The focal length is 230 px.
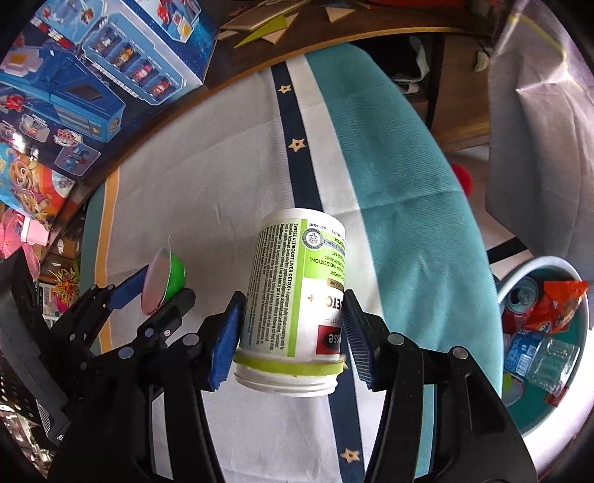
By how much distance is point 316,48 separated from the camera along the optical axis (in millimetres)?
210

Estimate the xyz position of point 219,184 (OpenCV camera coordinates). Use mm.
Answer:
(-74, -54, 213)

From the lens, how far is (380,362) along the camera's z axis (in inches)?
2.71

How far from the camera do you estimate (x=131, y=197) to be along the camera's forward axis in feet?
0.905

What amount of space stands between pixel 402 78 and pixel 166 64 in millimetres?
388

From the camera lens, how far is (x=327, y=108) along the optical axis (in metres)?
0.193

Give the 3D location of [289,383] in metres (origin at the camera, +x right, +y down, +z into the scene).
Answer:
(-0.002, 0.059, 0.080)

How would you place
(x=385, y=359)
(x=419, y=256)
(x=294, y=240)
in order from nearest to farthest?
(x=385, y=359) → (x=294, y=240) → (x=419, y=256)

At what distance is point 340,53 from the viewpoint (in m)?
0.209

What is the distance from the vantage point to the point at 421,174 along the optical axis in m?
0.150

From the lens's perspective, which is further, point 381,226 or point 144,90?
point 144,90

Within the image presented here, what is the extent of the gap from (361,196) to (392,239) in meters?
0.039

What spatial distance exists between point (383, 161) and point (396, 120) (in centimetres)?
4.8

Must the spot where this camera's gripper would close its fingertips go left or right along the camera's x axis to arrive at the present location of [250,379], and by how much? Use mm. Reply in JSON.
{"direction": "left", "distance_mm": 20}

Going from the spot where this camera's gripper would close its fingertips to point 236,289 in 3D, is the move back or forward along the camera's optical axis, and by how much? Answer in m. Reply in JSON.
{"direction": "forward", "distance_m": 0.052}

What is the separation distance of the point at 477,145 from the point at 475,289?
0.579m

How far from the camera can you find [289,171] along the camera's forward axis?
0.188 m

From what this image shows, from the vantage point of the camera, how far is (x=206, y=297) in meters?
0.189

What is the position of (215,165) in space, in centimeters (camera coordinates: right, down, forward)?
(-8.3, -7.8, 22.2)

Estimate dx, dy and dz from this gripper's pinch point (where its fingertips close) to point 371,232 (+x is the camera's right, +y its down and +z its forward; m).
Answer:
(0.054, -0.042, 0.025)

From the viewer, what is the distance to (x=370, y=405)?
0.125 meters

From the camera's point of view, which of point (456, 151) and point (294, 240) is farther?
point (456, 151)

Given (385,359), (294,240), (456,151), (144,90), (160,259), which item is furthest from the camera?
(456,151)

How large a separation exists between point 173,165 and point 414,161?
0.269 meters

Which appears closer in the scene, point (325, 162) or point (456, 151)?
point (325, 162)

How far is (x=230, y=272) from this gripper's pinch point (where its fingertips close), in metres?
0.079

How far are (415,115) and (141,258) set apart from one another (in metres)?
0.336
